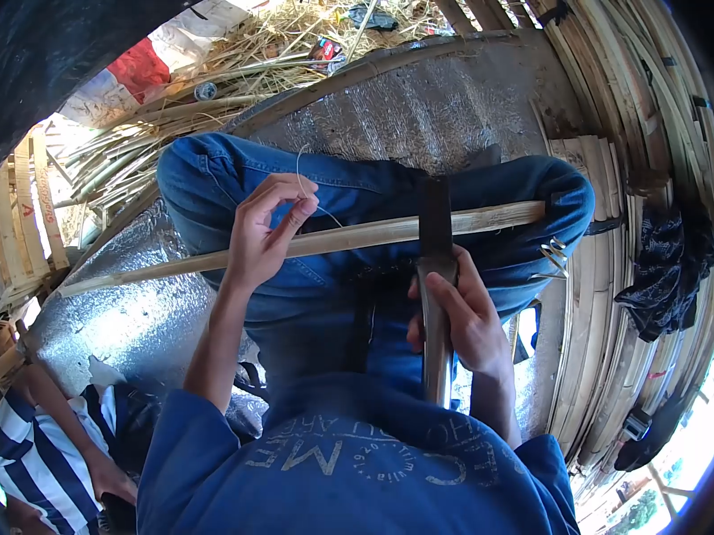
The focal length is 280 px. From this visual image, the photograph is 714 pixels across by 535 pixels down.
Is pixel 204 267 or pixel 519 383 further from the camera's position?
pixel 519 383

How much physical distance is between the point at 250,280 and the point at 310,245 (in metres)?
0.08

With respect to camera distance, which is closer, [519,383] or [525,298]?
[525,298]

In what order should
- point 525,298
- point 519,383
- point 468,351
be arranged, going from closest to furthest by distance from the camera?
point 468,351 → point 525,298 → point 519,383

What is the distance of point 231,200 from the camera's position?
0.30 m

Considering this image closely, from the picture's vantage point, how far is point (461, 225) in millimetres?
286

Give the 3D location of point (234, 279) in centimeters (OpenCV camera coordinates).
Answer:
(-12.6, 1.3, 26.4)

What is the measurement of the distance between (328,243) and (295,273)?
0.08m

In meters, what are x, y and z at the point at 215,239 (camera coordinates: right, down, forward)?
(-0.181, -0.036, 0.320)

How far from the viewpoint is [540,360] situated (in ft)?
1.90

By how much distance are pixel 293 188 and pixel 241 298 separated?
5.07 inches

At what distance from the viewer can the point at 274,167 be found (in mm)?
323

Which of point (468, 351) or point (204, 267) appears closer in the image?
point (468, 351)

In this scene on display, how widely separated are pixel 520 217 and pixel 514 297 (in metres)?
0.11

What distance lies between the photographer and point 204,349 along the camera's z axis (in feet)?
0.94

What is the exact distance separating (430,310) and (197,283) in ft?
1.35

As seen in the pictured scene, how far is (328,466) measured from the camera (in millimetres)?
183

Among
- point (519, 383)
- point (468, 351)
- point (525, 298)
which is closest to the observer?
point (468, 351)

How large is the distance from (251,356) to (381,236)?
0.38 m

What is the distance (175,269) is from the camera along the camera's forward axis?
13.17 inches

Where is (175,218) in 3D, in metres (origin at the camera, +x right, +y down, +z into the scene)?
(-0.241, -0.066, 0.305)

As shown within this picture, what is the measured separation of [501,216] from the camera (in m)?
0.28

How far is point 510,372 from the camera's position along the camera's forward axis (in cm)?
23.2
